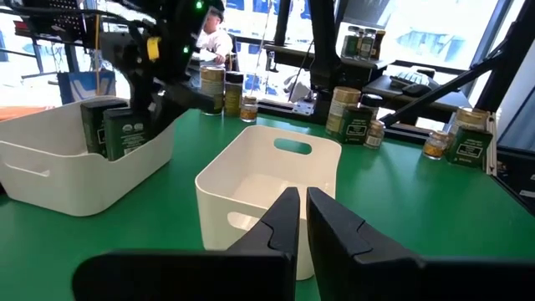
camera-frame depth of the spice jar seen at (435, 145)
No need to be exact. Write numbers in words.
Twenty-three inches
